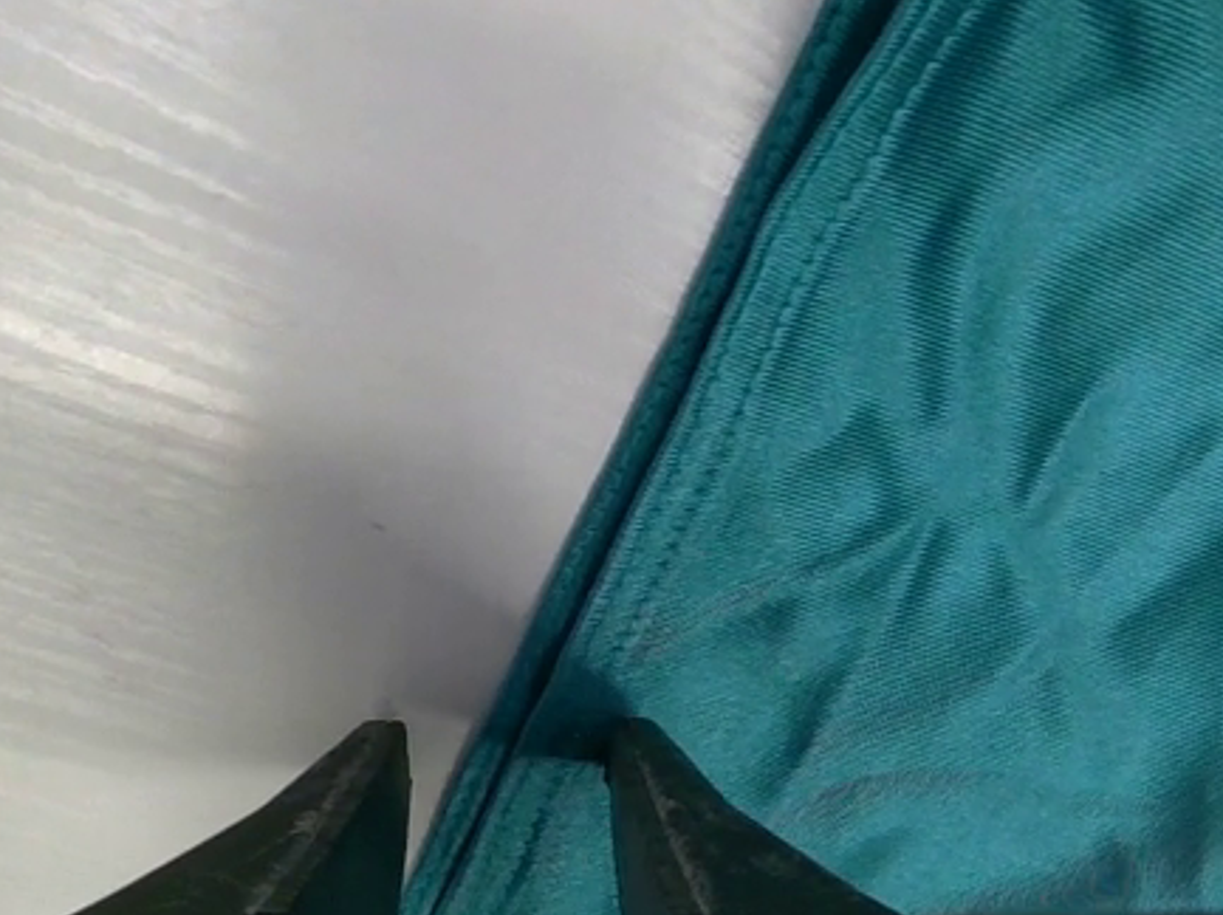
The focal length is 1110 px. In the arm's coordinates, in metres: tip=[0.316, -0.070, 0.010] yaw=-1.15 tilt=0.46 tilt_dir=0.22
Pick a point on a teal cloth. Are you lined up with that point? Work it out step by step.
Teal cloth: pixel (1009, 543)
Where the gripper would land: (506, 733)
Gap right in the image ≈ 0.067 m
Gap up in the image ≈ 0.025 m
Image right, in the arm's axes = (cos(yaw), sin(yaw)) = (cos(-1.15), sin(-1.15)) = (0.408, -0.913)
Image up, in the arm's axes = (-sin(yaw), cos(yaw)) = (0.913, 0.408)
Move = gap right × image right + gap up × image up = 0.067 × (0.408, -0.913) + 0.025 × (0.913, 0.408) = (0.050, -0.051) m
Target = tip + move = (0.316, -0.070) + (0.050, -0.051) = (0.366, -0.121) m
Distance to move = √(0.050² + (-0.051)²) = 0.071 m
Lined up (within 0.02 m)? 0.071 ≥ 0.02, so no
